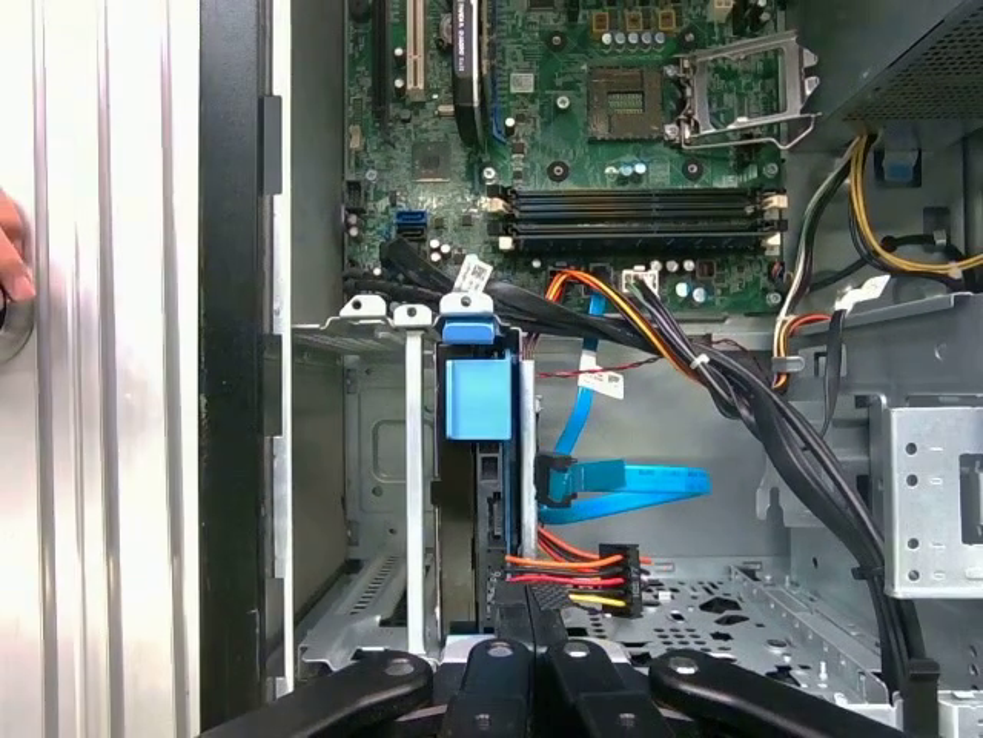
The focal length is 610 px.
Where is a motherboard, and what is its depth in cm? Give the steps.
Location: (513, 142)
Edges: (347, 158), (781, 158)
Span in pixels = 781 - 347 = 434 px
Actual span ≈ 24.2 cm
Depth = focal length * actual span / span in pixels = 610 * 24.2 / 434 = 34.0 cm
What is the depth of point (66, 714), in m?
0.364
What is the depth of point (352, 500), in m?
0.355
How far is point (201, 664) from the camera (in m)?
0.183
